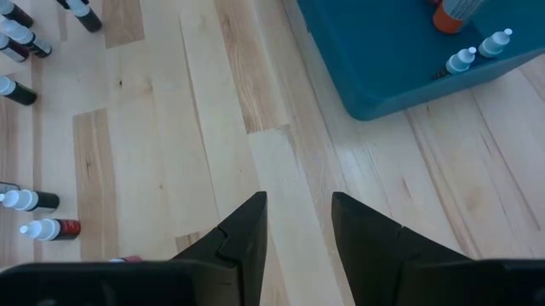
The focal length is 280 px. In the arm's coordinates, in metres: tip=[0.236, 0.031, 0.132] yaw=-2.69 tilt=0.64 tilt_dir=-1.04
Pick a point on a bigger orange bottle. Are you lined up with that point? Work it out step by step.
Bigger orange bottle: pixel (455, 12)
Where the gripper would land, going straight down: (294, 219)
Gap right in the picture ~ 0.161 m
Gap up in the picture ~ 0.197 m
Picture right, in the arm's axes = (cos(yaw), sin(yaw)) = (cos(-2.69), sin(-2.69)) = (-0.900, -0.436)
Picture up, in the arm's axes = (-sin(yaw), cos(yaw)) = (0.436, -0.900)
Move = gap right * picture right + gap up * picture up = 0.161 * (-0.900, -0.436) + 0.197 * (0.436, -0.900) = (-0.059, -0.247) m
Goal = tip + move = (0.236, 0.031) + (-0.059, -0.247) = (0.177, -0.216) m
Length of the move = sqrt((-0.059)**2 + (-0.247)**2) = 0.254 m
Lined up (within 0.02 m)? 0.254 >= 0.02, so no
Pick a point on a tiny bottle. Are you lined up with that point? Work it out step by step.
Tiny bottle: pixel (46, 229)
Where the gripper would land, going straight down: (294, 219)
Gap right in the picture ~ -0.206 m
Gap up in the picture ~ -0.011 m
Picture right, in the arm's axes = (cos(yaw), sin(yaw)) = (cos(-2.69), sin(-2.69)) = (-0.900, -0.436)
Picture up, in the arm's axes = (-sin(yaw), cos(yaw)) = (0.436, -0.900)
Move = gap right * picture right + gap up * picture up = -0.206 * (-0.900, -0.436) + (-0.011) * (0.436, -0.900) = (0.181, 0.100) m
Goal = tip + move = (0.236, 0.031) + (0.181, 0.100) = (0.417, 0.131) m
Length of the move = sqrt(0.181**2 + 0.100**2) = 0.207 m
Lined up (within 0.02 m)? 0.207 >= 0.02, so no
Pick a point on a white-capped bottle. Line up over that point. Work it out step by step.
White-capped bottle: pixel (490, 48)
Where the gripper would land, going straight down: (294, 219)
Gap right in the picture ~ 0.180 m
Gap up in the picture ~ 0.149 m
Picture right, in the arm's axes = (cos(yaw), sin(yaw)) = (cos(-2.69), sin(-2.69)) = (-0.900, -0.436)
Picture up, in the arm's axes = (-sin(yaw), cos(yaw)) = (0.436, -0.900)
Move = gap right * picture right + gap up * picture up = 0.180 * (-0.900, -0.436) + 0.149 * (0.436, -0.900) = (-0.097, -0.213) m
Goal = tip + move = (0.236, 0.031) + (-0.097, -0.213) = (0.139, -0.182) m
Length of the move = sqrt((-0.097)**2 + (-0.213)**2) = 0.234 m
Lined up before moving (within 0.02 m)? 0.234 >= 0.02, so no
